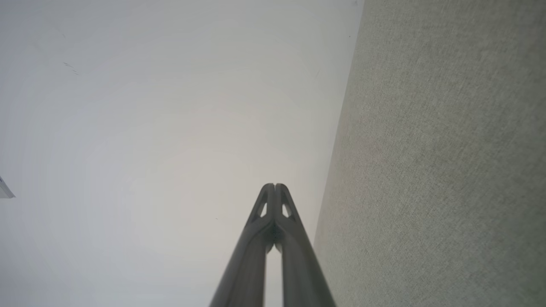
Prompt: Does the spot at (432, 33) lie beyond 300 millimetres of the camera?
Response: no

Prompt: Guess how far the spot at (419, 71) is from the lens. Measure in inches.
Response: 7 inches

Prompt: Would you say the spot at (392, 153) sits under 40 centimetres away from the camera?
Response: yes

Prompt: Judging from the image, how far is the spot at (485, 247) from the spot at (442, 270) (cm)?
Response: 4 centimetres

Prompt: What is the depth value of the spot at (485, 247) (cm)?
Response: 12 centimetres

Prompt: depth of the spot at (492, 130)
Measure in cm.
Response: 12 centimetres

